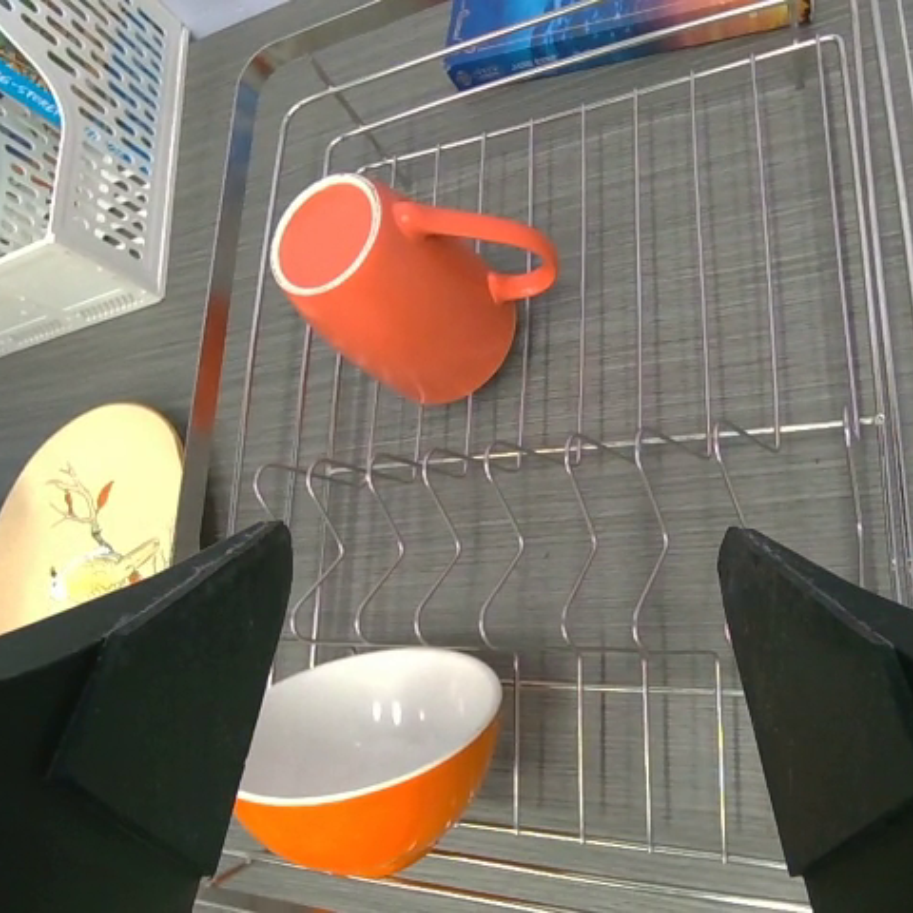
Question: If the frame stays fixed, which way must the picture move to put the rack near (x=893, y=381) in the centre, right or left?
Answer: left

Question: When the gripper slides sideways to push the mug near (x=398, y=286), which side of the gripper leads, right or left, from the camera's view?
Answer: left

